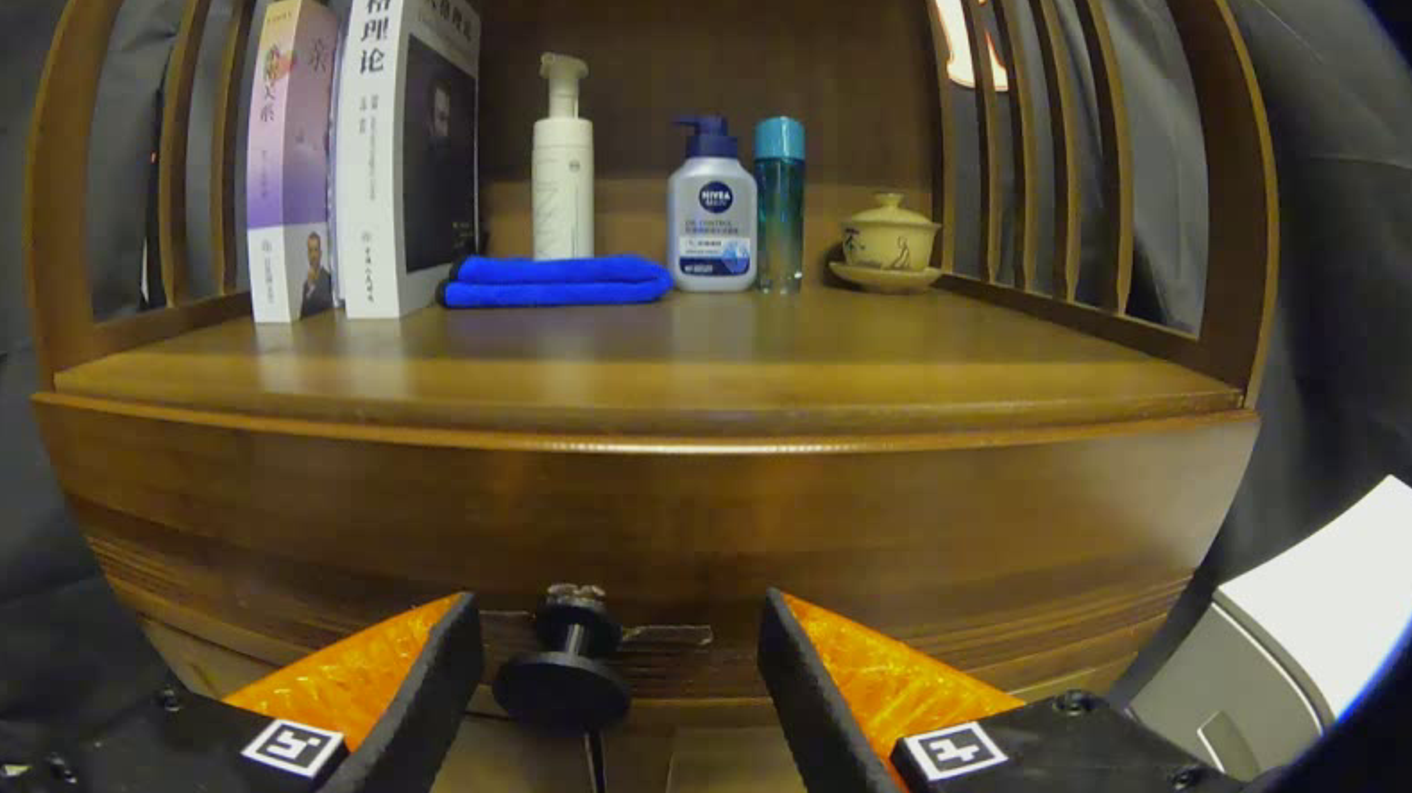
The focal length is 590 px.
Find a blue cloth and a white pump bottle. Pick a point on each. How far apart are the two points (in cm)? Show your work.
Blue cloth: at (484, 267), depth ≈ 33.4 cm
White pump bottle: at (562, 133), depth ≈ 36.2 cm
Difference across the image ≈ 12.0 cm
Depth difference = 36.2 - 33.4 = 2.8 cm
Straight-line distance = √(difference across the image² + depth difference²) = √(12.0² + 2.8²) = 12.3 cm
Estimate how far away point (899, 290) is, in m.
0.40
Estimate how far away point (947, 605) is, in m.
0.16
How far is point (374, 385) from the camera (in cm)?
17.6
